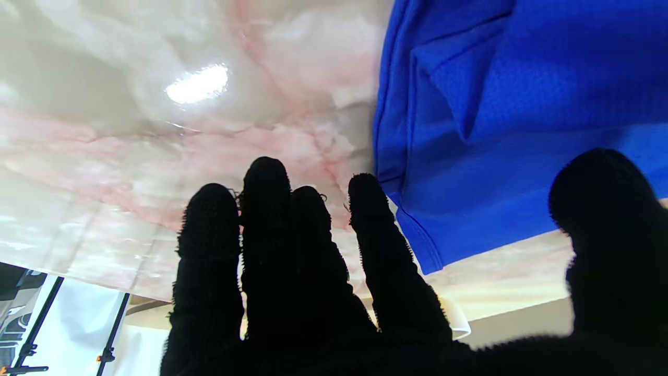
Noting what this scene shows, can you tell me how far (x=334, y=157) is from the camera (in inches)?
6.55

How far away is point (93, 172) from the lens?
176 millimetres

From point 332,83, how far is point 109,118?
113 millimetres

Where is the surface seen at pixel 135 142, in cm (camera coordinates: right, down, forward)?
(-10.9, -2.4, 15.4)

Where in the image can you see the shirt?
(522, 103)

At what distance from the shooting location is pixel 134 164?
0.557 ft

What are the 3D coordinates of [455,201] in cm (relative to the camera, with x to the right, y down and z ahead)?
(7.4, 0.9, 17.7)

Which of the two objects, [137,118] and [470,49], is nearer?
[470,49]

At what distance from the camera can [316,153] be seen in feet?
0.533

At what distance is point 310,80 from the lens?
0.405ft

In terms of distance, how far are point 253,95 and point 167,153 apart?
7.1 cm

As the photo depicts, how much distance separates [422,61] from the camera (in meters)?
0.100

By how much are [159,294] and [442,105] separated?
465 millimetres

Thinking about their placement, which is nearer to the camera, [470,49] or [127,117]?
[470,49]

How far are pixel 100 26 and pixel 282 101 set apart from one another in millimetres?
71

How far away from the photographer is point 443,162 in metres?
0.156

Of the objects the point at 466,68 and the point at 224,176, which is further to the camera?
the point at 224,176

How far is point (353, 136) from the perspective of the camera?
15.3 cm
